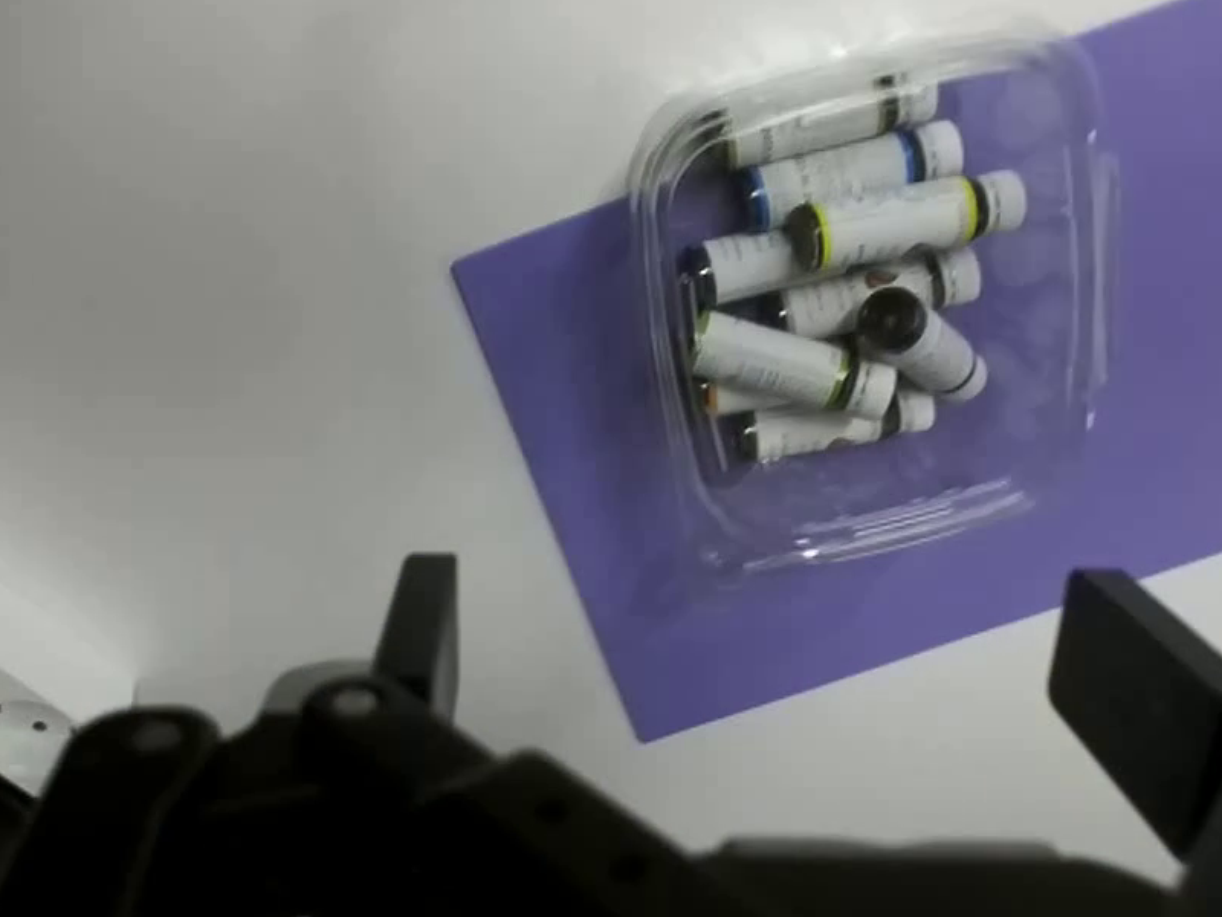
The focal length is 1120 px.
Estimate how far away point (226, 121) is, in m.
0.384
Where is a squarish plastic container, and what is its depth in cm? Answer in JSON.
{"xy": [1021, 361], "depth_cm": 46.7}
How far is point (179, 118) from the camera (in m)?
0.382
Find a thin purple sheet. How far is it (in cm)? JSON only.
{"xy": [1212, 271], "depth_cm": 46.0}
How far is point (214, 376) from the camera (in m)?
0.428
